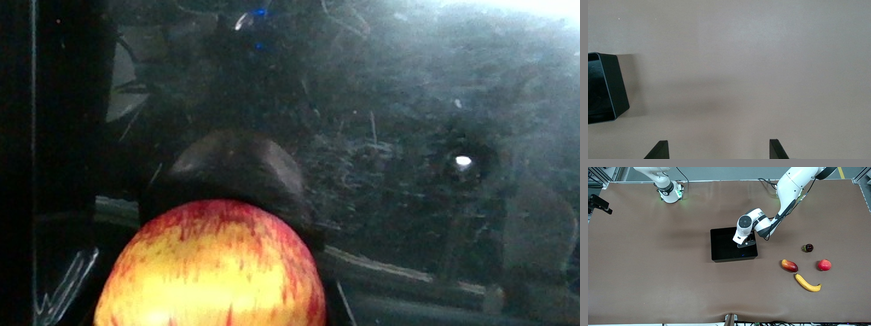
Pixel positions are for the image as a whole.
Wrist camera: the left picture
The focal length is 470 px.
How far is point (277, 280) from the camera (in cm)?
12.1
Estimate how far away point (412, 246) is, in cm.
16.7
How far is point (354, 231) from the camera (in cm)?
16.8
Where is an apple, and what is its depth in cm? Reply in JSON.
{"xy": [209, 307], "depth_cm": 11.3}
